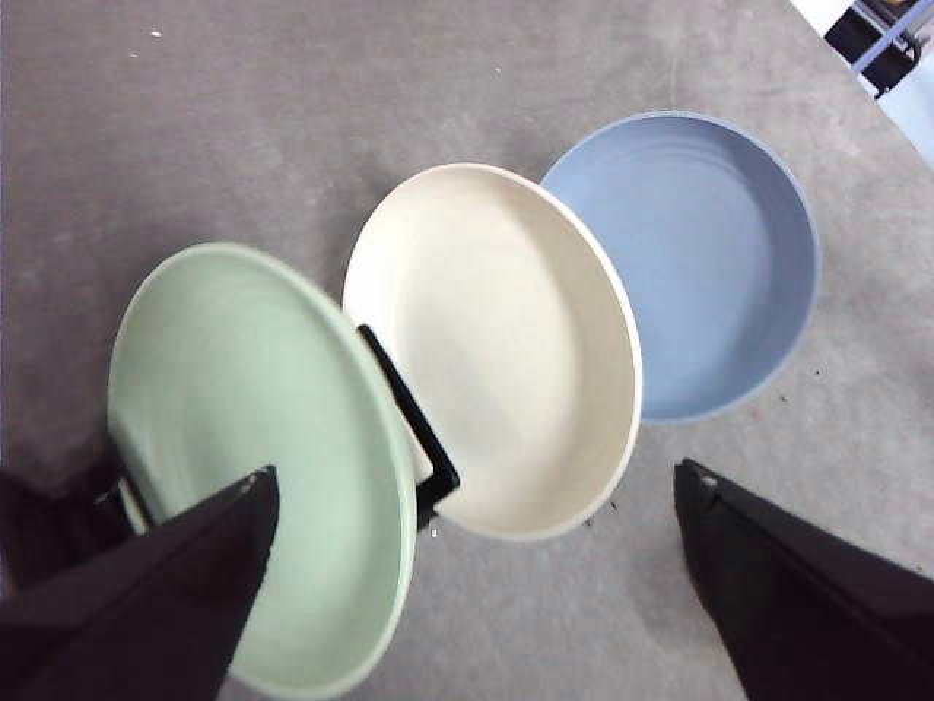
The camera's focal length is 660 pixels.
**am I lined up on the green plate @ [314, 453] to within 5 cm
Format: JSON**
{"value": false}

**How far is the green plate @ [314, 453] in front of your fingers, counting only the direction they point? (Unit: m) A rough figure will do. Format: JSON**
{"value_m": 0.15}

